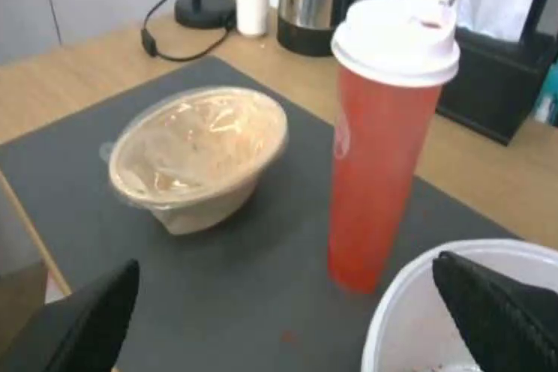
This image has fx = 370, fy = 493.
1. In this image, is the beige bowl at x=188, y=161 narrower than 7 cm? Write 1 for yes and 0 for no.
0
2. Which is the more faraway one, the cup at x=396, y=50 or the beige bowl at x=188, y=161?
The beige bowl.
